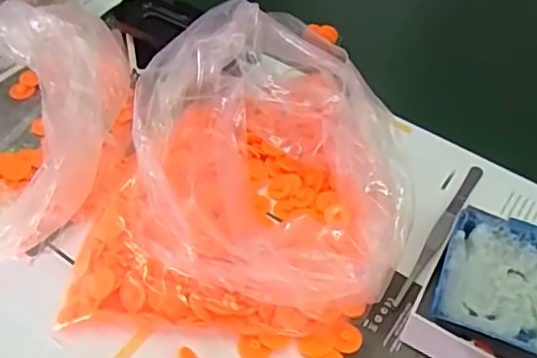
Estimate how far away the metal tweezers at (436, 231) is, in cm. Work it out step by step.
Edge pixels: (477, 166), (395, 309)
Physical span parallel to the image plane ≈ 12.7 cm
Apparent span = √((477 − 395)² + (309 − 166)²) = 165 px
Focal length ≈ 580 px
Depth = focal length × physical span / apparent span = 580 × 12.7 / 165 = 44.6 cm
